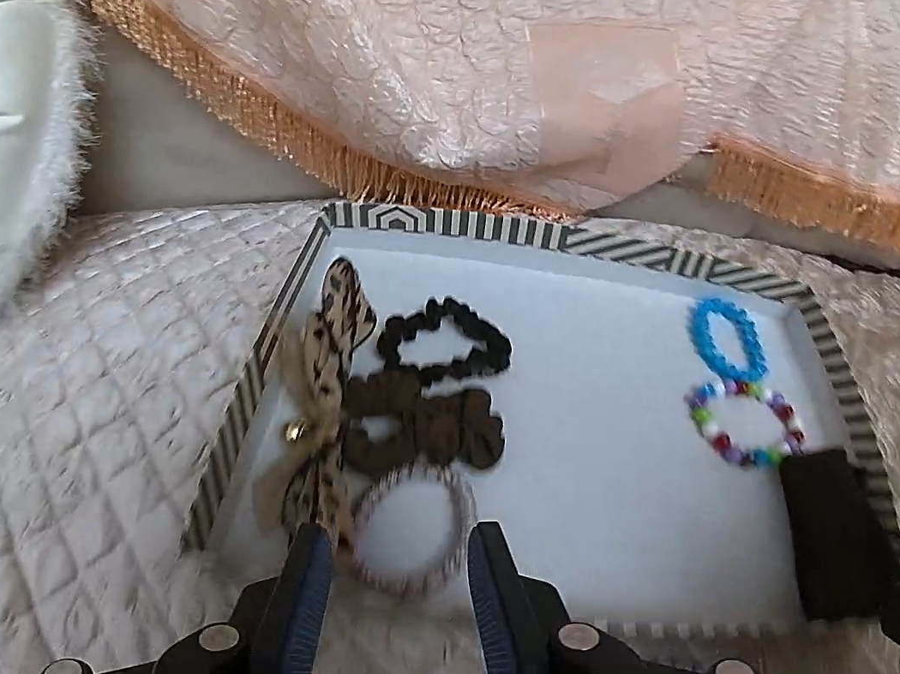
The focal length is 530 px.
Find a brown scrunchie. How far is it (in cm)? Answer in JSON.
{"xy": [441, 428], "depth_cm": 23.1}
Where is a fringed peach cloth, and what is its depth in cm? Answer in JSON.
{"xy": [531, 19], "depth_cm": 27.0}
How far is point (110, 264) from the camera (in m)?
0.352
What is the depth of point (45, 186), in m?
0.272
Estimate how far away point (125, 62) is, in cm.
31.1
